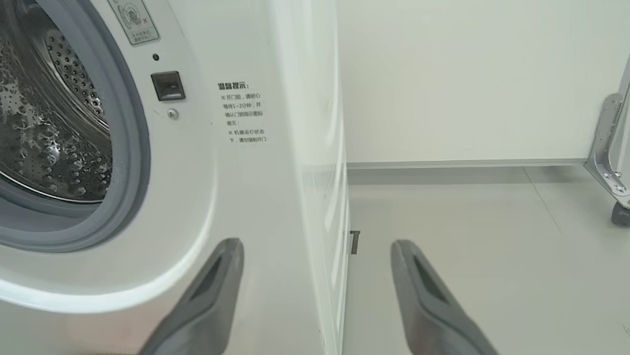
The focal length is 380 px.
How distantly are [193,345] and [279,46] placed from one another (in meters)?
0.22

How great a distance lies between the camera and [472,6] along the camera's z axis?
0.80 m

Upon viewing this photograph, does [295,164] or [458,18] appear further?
[458,18]

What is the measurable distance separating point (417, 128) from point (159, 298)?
2.363ft

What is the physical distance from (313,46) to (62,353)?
481mm

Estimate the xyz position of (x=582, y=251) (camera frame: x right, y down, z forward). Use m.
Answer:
(0.521, 0.143, 0.733)

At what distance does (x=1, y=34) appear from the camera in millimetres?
569

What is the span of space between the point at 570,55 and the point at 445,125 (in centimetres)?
26.8

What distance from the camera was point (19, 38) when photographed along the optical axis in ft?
1.93

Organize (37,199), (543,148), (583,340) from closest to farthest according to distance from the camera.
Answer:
1. (37,199)
2. (583,340)
3. (543,148)

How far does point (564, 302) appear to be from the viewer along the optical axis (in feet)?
2.04

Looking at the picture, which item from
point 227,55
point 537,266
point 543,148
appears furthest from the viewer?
point 543,148

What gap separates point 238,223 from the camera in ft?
1.03

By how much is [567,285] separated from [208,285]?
30.00 inches

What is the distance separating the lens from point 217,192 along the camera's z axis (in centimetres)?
30.3

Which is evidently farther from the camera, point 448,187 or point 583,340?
point 448,187

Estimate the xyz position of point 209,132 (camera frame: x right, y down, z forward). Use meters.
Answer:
(-0.078, -0.032, 0.283)

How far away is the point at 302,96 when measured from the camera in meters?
0.30

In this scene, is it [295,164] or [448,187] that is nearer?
[295,164]

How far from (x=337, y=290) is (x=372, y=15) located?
0.57 meters

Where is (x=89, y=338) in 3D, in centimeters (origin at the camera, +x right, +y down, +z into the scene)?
(-27.5, 19.2, 41.8)

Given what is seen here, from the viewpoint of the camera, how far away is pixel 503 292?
2.162 feet

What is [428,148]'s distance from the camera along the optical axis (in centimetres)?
94.1
